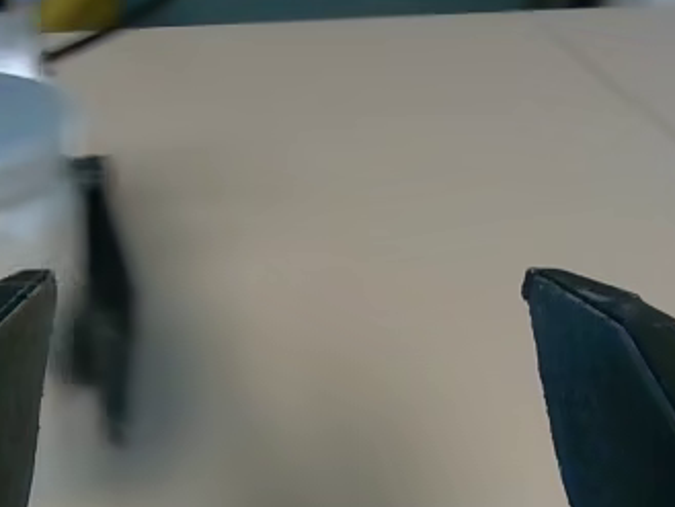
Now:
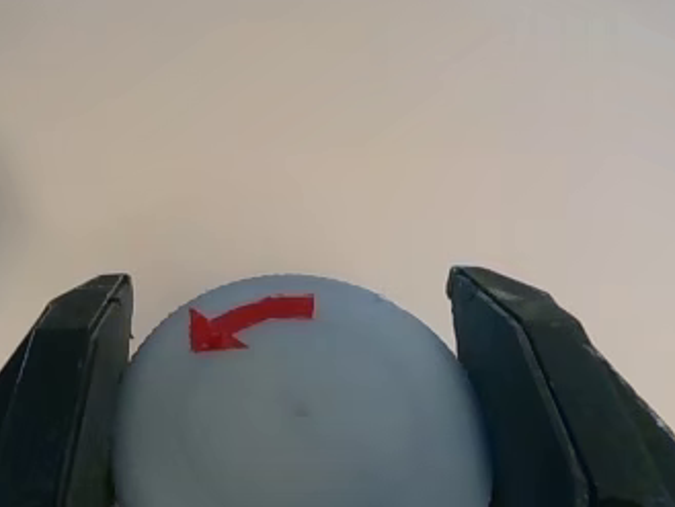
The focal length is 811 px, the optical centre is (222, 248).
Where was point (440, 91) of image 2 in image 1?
hidden
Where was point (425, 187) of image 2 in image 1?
hidden
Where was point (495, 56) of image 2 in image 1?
out of view
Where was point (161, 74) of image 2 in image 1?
[381, 253]
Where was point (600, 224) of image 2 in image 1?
out of view
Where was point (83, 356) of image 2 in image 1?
on the gripper
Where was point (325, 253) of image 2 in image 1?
[505, 487]
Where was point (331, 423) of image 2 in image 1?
out of view
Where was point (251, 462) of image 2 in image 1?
out of view
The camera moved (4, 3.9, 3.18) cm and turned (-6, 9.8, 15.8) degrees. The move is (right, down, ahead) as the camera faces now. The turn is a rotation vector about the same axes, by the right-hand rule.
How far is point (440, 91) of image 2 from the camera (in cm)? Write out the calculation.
In image 1: hidden, so can't triangulate
Depth ≈ 46.1 cm
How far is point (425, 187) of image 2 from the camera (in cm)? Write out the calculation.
In image 1: hidden, so can't triangulate
Depth ≈ 40.6 cm
